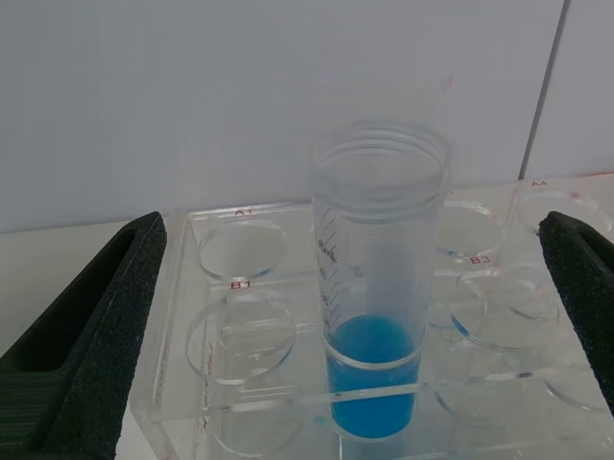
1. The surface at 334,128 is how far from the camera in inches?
roughly 10.7 inches
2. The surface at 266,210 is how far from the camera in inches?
roughly 11.5 inches
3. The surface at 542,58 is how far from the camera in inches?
roughly 10.1 inches
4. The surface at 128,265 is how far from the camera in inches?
roughly 3.9 inches
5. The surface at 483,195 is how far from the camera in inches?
roughly 11.2 inches
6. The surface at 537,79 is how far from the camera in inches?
roughly 10.4 inches
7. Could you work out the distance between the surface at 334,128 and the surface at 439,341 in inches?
roughly 5.1 inches
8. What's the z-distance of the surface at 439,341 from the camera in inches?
roughly 8.5 inches
